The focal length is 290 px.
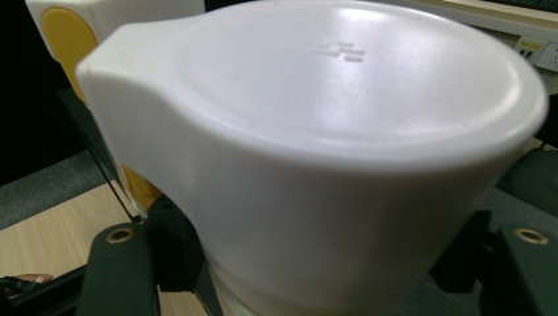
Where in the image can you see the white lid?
[329,132]

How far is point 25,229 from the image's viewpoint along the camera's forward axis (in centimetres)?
39.0

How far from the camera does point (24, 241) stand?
1.235 feet

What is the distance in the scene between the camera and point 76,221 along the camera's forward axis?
0.404m

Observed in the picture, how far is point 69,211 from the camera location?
41.6 centimetres

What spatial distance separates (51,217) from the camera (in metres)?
0.407

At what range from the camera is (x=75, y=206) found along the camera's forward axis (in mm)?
424
